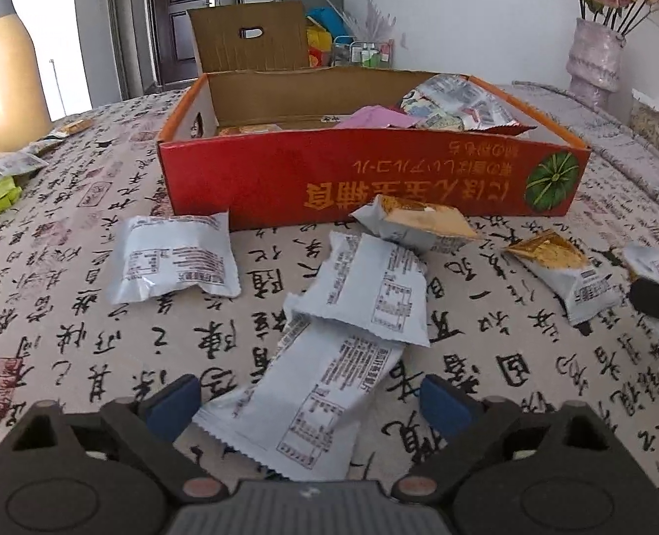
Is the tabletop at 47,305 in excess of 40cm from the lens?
no

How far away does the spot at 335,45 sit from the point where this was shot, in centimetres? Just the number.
203.7

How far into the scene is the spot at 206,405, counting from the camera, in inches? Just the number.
5.2

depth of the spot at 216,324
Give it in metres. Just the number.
0.181

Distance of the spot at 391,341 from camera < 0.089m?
no

